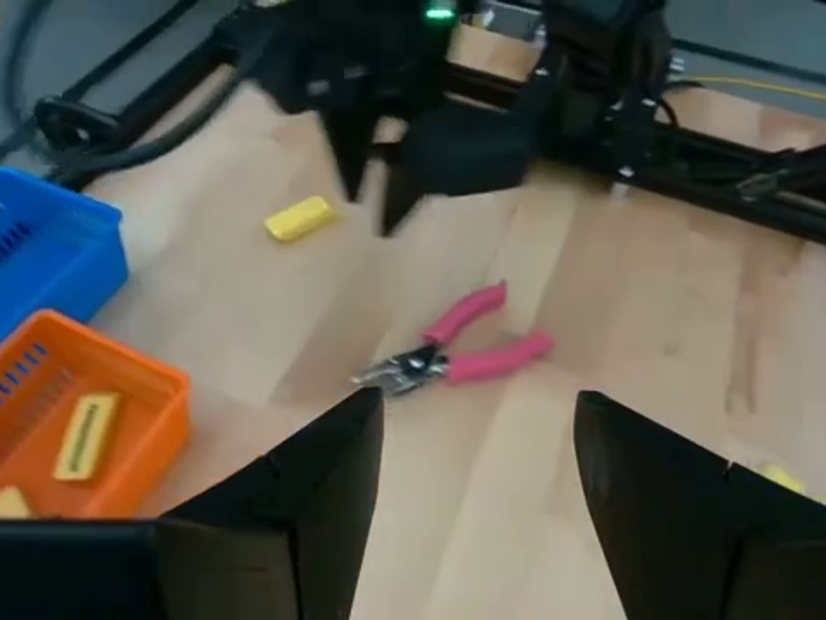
Homework: in the wrist camera image, how far above or below the gripper axis is the small yellow block at pixel (0,500)?
A) up by 149 millimeters
B) down by 149 millimeters
B
Homework: in the wrist camera image, how far above or below the gripper axis is the yellow eraser at pixel (93,415)?
A) up by 120 millimeters
B) down by 120 millimeters
B
Is the yellow eraser at pixel (93,415) beyond where the jaws end up after a 400 millimeters advance along their pointing direction?
A) Yes
B) No
B
